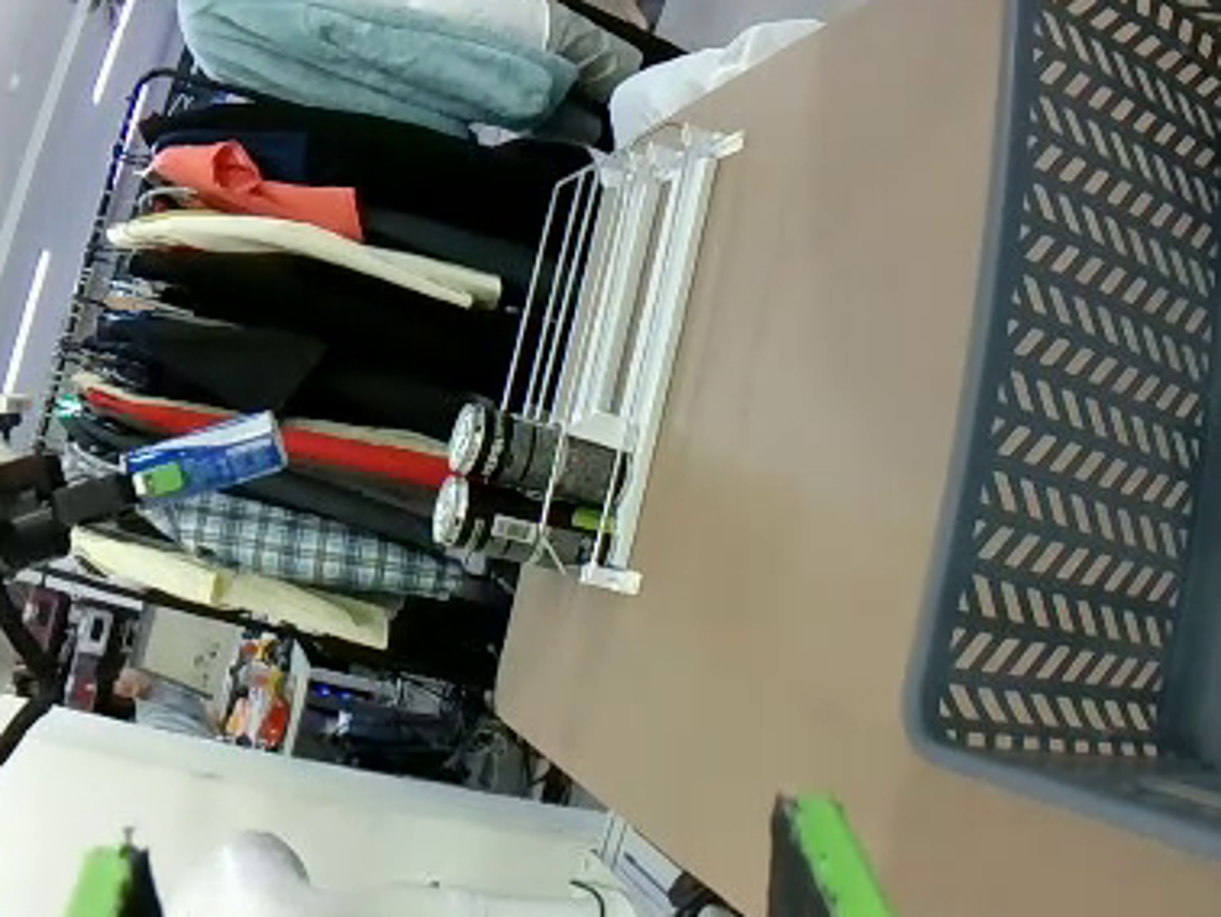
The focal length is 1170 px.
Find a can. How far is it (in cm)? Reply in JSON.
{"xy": [502, 450], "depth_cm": 91.5}
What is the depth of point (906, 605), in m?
0.57
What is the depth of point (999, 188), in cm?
36.6
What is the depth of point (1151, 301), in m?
0.39
